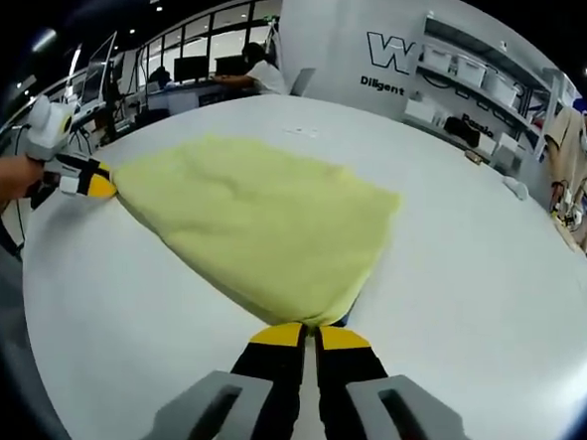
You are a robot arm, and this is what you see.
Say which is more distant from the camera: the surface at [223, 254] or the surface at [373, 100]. The surface at [373, 100]
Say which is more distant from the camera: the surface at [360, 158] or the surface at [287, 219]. The surface at [360, 158]
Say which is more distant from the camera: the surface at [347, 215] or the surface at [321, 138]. The surface at [321, 138]
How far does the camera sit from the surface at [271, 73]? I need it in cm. 168.7 centimetres
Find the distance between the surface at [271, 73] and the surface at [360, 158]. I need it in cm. 191.2 centimetres
